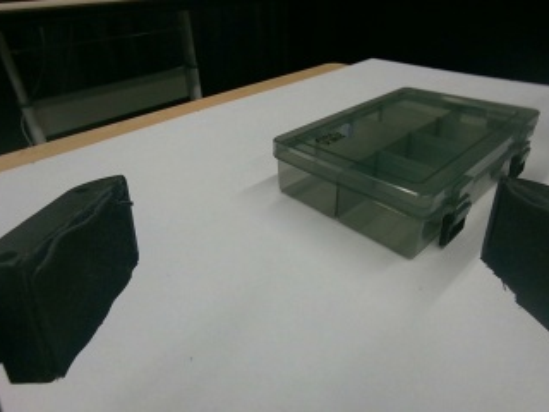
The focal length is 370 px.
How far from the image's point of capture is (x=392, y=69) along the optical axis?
2.178 feet

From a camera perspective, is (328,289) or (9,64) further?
(9,64)

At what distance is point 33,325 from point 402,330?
0.179 meters

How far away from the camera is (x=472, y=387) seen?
166mm

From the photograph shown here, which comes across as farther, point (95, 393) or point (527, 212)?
point (95, 393)

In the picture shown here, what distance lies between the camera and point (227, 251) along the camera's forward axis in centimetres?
25.4

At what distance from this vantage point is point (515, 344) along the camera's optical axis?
183 millimetres

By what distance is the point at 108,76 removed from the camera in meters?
1.762

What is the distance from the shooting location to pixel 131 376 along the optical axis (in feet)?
0.584

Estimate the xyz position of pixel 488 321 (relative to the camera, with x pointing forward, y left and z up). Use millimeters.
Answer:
(195, -114, -62)

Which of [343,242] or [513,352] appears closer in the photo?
[513,352]

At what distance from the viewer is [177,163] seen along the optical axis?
36.8cm

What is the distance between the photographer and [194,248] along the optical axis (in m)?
0.259

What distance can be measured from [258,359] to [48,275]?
0.143 metres

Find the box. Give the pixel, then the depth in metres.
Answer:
[404, 163], 0.267 metres

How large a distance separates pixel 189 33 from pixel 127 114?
47.7cm

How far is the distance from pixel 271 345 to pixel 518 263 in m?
0.136

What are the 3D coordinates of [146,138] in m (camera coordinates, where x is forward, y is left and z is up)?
(0.426, 0.145, 0.077)
